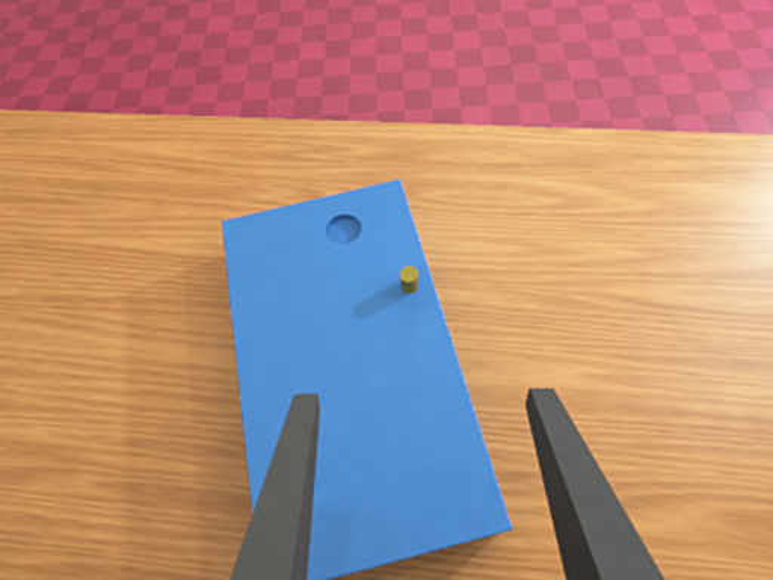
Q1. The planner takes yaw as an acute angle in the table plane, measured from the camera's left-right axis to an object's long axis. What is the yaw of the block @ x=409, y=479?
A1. 77 deg

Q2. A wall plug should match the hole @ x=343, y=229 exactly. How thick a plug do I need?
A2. 1.8 centimetres

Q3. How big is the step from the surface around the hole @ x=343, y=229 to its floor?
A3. 0.4 centimetres

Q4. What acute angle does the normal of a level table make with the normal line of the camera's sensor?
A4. 27 deg

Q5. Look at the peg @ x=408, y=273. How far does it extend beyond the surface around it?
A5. 1.2 centimetres

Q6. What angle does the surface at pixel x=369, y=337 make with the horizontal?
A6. 0 deg

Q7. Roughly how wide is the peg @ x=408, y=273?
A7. 0.8 centimetres

